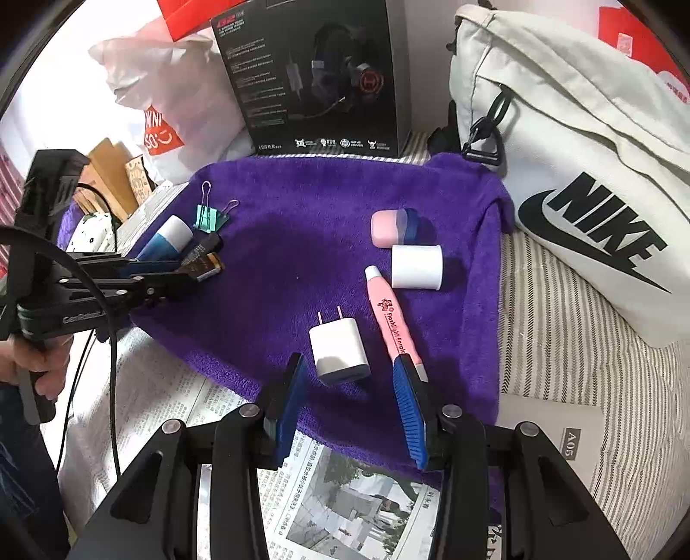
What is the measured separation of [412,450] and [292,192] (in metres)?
0.248

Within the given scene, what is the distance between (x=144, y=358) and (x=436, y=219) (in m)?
0.282

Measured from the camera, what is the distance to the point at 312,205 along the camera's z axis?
239 millimetres

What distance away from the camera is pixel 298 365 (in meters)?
0.105

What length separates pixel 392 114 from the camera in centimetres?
23.5

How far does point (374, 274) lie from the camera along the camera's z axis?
0.574 feet

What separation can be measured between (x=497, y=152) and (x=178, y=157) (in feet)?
1.268

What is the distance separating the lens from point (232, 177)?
0.879 ft

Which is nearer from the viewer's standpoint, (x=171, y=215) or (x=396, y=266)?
(x=396, y=266)

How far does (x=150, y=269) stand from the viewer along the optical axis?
0.566ft

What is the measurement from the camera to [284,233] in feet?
0.735

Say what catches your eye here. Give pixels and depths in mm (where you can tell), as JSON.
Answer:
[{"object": "pink pen", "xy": [394, 321], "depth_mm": 153}, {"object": "white plug charger", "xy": [338, 349], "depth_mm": 134}, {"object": "white roll", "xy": [416, 267], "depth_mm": 157}, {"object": "striped sheet", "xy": [560, 344], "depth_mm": 141}, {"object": "grey Nike bag", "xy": [582, 172]}]

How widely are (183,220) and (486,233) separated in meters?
0.304

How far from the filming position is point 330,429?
0.111 meters

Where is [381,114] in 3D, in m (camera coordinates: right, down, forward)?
(0.033, -0.194, 0.238)

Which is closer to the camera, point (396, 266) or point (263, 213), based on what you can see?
point (396, 266)

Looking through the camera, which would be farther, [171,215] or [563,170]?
[171,215]

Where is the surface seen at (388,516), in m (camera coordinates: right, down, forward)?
(0.020, 0.121, 0.106)
